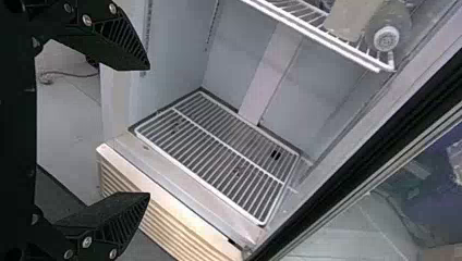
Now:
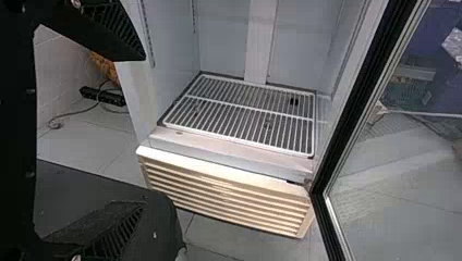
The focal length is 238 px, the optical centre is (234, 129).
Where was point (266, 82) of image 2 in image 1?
[258, 123]
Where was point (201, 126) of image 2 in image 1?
[170, 148]
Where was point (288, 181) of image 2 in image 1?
[229, 239]
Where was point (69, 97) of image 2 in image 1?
[71, 58]
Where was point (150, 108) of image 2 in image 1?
[126, 113]
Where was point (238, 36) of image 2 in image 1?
[246, 70]
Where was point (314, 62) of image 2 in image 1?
[310, 125]
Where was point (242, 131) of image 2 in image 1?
[208, 169]
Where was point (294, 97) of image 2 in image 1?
[278, 150]
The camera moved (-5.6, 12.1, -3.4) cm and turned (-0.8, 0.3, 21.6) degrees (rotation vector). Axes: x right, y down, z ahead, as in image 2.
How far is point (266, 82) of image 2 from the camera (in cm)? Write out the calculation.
Match in image 1: (258, 123)
Lens distortion: small
Without the rotation = (258, 123) rotated by (0.8, -0.3, -21.6) degrees = (252, 112)
Parallax in y = 112 - 82 = 30 px
Pixels from centre = 112 - 129 = -17 px
Depth = (focal length * move down - pixels from centre * move ahead) / parallax = (238 * 12.1 - (-17) * (-3.4)) / 30 = (2879.8 - 57.8) / 30 = 2822 / 30 = 94.1 cm
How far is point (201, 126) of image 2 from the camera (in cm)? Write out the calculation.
Match in image 1: (170, 148)
Lens distortion: small
Without the rotation = (170, 148) rotated by (0.8, -0.3, -21.6) degrees = (180, 167)
Parallax in y = 167 - 126 = 41 px
Pixels from centre = 167 - 129 = 38 px
Depth = (focal length * move down - pixels from centre * move ahead) / parallax = (238 * 12.1 - 38 * (-3.4)) / 41 = (2879.8 - (-129.2)) / 41 = 3009 / 41 = 73.4 cm
